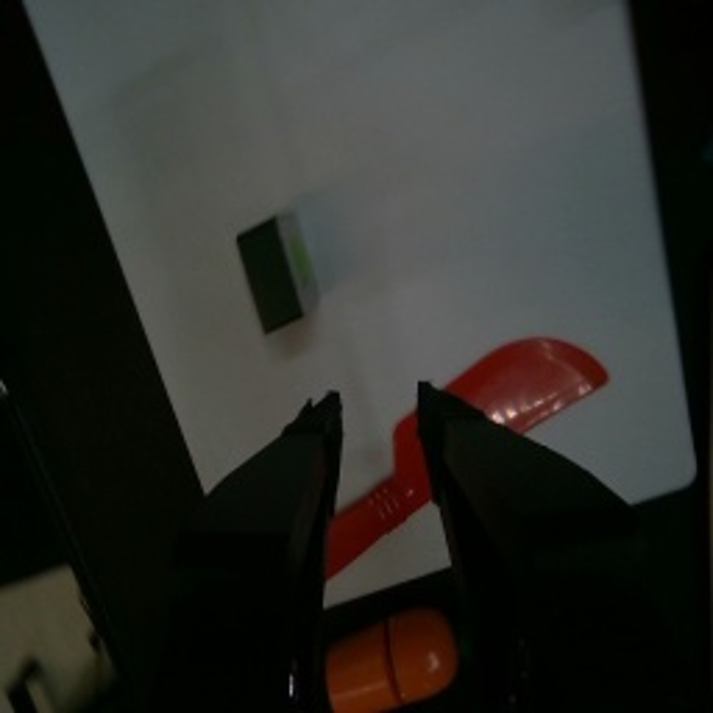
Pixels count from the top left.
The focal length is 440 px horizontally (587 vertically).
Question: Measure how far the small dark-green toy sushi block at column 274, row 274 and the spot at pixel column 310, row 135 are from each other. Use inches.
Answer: Looks like 2.4 inches.

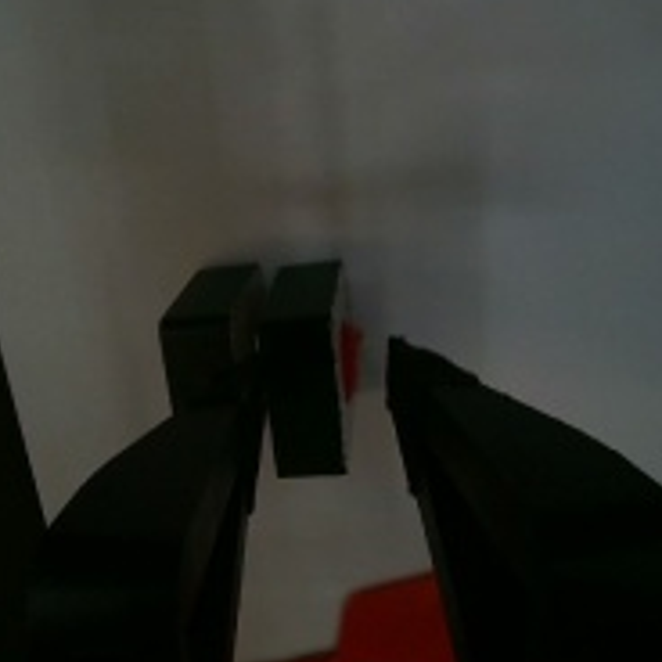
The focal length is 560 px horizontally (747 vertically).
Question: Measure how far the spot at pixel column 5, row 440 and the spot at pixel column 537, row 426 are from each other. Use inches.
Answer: Looks like 7.7 inches.

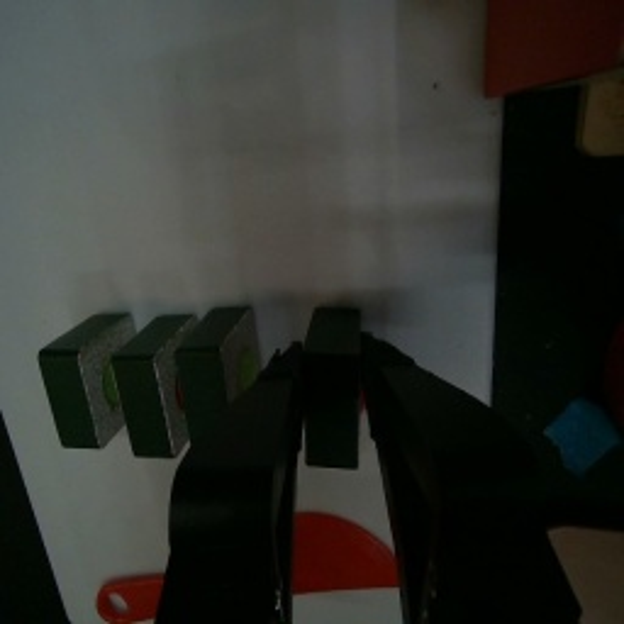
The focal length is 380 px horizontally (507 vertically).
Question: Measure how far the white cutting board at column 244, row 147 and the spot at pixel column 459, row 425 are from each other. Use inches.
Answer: Looks like 4.4 inches.

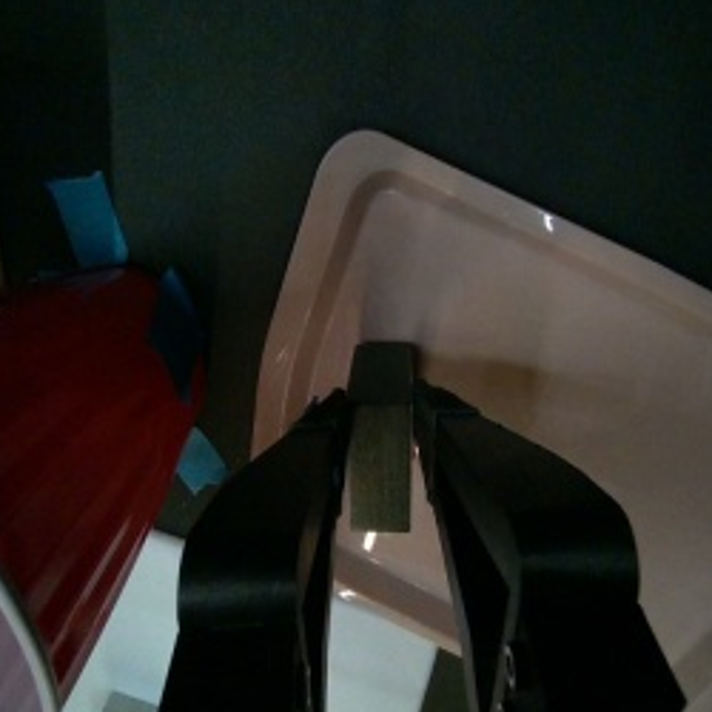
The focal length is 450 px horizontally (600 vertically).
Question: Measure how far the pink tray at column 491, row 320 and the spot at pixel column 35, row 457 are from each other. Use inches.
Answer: Looks like 5.3 inches.

